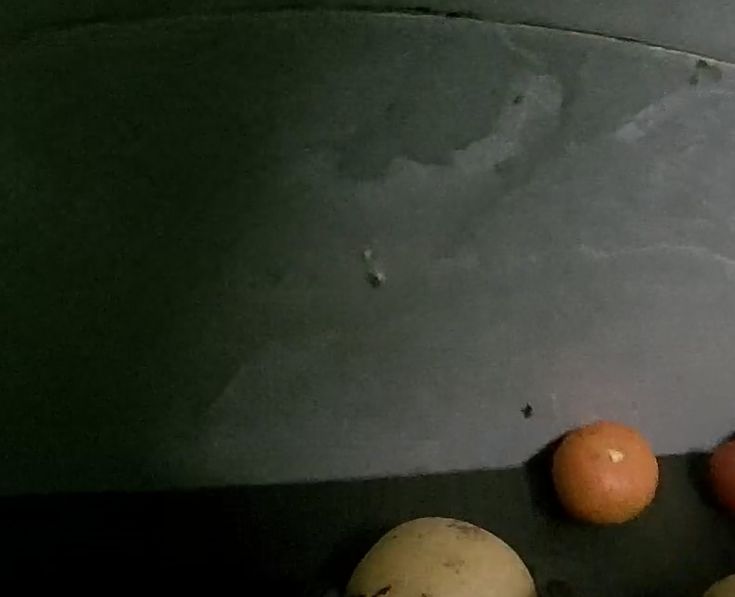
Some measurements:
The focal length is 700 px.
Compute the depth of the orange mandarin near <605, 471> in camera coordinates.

18.5 centimeters.

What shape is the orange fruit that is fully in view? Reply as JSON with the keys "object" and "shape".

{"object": "orange fruit", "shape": "round"}

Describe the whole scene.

A dim view shows a mostly bare grey surface with pale smears and a few small dark specks. Along the bottom and lower right are orange, round fruit and pale yellow, rounded items with brown marks, some of them cut off by the edge of the photo. The left side is in deep shadow.

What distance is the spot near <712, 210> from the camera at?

15.0 centimeters.

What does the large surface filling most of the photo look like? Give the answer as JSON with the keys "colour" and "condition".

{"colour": "grey", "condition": "marked with pale smears and small specks"}

